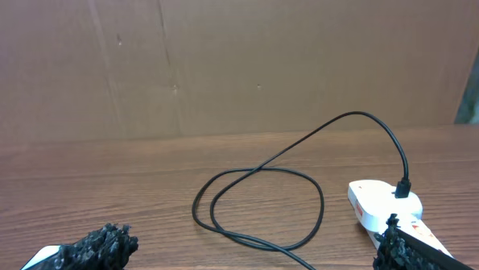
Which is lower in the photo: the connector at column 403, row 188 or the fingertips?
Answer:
the fingertips
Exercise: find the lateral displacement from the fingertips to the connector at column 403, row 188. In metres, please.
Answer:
right 0.17 m
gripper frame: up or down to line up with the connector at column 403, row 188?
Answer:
down
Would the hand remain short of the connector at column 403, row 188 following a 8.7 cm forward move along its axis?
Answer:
yep
